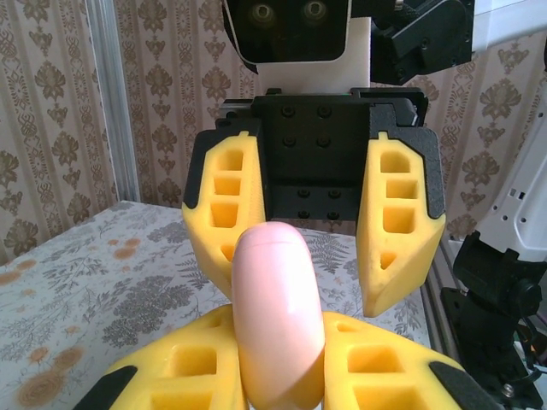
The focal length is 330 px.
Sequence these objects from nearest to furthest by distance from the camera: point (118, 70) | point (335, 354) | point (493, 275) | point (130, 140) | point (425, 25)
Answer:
1. point (335, 354)
2. point (425, 25)
3. point (493, 275)
4. point (118, 70)
5. point (130, 140)

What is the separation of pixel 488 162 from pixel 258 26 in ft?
2.222

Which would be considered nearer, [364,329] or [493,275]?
[364,329]

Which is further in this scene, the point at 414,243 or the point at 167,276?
the point at 167,276

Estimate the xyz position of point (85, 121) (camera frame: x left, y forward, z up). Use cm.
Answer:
(42.8, 73.8, 18.7)

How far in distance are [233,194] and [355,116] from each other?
0.208 feet

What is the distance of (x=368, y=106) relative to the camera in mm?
141

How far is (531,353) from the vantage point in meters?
0.427

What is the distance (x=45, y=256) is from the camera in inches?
23.90

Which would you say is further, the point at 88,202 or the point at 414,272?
the point at 88,202

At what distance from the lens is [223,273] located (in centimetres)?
10.9

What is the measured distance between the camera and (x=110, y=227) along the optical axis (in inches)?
28.21

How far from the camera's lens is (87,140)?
753mm

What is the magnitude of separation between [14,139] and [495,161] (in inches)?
35.36

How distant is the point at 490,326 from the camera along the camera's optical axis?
418 mm

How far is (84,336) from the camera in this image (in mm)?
438

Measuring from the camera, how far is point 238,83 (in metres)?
0.716

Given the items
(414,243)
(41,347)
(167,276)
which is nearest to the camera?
(414,243)

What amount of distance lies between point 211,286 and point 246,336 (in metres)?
0.498

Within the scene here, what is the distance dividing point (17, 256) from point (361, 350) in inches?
29.55

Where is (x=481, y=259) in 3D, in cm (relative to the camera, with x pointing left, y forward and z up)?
(-24.6, 39.5, -6.4)

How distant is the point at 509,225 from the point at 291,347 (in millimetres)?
399

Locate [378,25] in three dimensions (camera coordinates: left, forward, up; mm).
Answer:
(-66, 214, 117)
